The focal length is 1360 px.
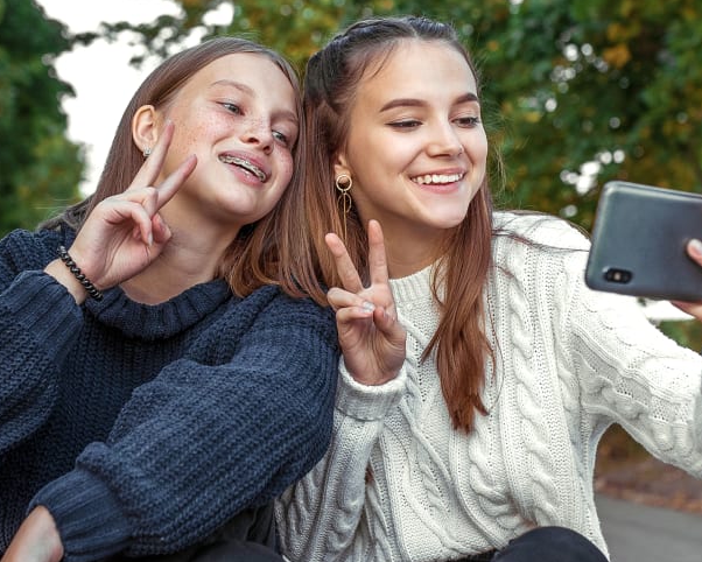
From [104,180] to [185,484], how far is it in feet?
4.29

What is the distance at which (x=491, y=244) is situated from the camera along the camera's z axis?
3124mm

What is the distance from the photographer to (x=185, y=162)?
3.06 meters

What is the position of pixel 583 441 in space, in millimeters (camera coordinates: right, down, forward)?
(503, 347, 2949)

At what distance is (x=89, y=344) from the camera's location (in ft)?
10.2

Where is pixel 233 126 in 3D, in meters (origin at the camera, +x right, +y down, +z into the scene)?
(-0.28, -0.37, 3.25)

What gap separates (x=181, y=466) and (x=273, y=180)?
40.5 inches

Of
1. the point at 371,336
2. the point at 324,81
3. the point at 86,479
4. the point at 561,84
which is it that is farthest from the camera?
the point at 561,84

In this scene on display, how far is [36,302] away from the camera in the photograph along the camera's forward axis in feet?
8.81

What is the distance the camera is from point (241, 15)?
37.5 ft

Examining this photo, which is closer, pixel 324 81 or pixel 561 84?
pixel 324 81

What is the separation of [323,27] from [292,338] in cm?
770

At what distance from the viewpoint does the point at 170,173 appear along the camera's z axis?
3.32 metres

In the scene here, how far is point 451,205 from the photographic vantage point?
3.06m

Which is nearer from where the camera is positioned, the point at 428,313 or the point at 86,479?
the point at 86,479

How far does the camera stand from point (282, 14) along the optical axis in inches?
433

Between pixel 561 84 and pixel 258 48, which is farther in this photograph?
pixel 561 84

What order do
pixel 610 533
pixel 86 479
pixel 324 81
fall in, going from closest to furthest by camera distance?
pixel 86 479 → pixel 324 81 → pixel 610 533

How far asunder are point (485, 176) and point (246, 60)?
67 centimetres

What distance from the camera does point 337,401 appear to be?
2847mm

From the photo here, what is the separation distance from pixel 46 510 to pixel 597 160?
7828mm

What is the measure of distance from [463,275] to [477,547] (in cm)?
60

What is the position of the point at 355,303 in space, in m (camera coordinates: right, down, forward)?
(0.01, 0.05, 2.73)
